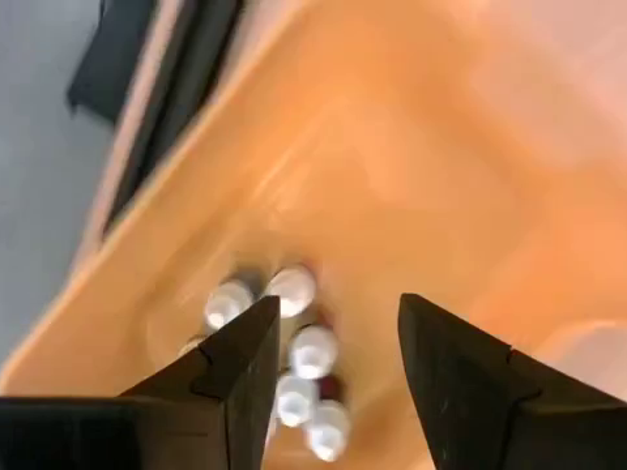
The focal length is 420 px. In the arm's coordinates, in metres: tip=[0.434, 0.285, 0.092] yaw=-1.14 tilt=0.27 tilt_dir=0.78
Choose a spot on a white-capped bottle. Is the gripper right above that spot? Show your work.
White-capped bottle: at (297, 391)
Where the gripper would land: (346, 262)
Offset right in the picture ≈ -0.019 m
Offset up in the picture ≈ -0.047 m
Picture right, in the arm's axes = (cos(yaw), sin(yaw)) = (cos(-1.14), sin(-1.14)) = (0.418, -0.909)
Picture up, in the arm's axes = (-sin(yaw), cos(yaw)) = (0.909, 0.418)
Move = offset right * picture right + offset up * picture up = -0.019 * (0.418, -0.909) + (-0.047) * (0.909, 0.418) = (-0.051, -0.002) m
Goal = tip + move = (0.434, 0.285) + (-0.051, -0.002) = (0.383, 0.283) m
Distance to move = sqrt((-0.051)^2 + (-0.002)^2) = 0.051 m
Lined up (within 0.02 m)? 0.051 >= 0.02, so no
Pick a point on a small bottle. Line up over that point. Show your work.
Small bottle: at (291, 285)
Where the gripper would land: (346, 262)
Offset right in the picture ≈ -0.023 m
Offset up in the picture ≈ -0.007 m
Picture right, in the arm's axes = (cos(yaw), sin(yaw)) = (cos(-1.14), sin(-1.14)) = (0.418, -0.909)
Picture up, in the arm's axes = (-sin(yaw), cos(yaw)) = (0.909, 0.418)
Move = offset right * picture right + offset up * picture up = -0.023 * (0.418, -0.909) + (-0.007) * (0.909, 0.418) = (-0.016, 0.018) m
Goal = tip + move = (0.434, 0.285) + (-0.016, 0.018) = (0.418, 0.303) m
Distance to move = sqrt((-0.016)^2 + 0.018^2) = 0.024 m
Already lined up (within 0.02 m)? 0.024 >= 0.02, so no
